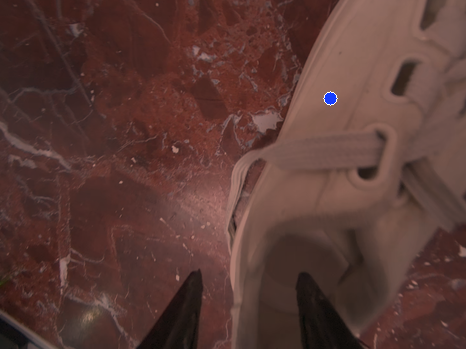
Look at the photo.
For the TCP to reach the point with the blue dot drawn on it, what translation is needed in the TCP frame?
right: 4.1 centimetres, up: 6.5 centimetres, forward: 4.1 centimetres
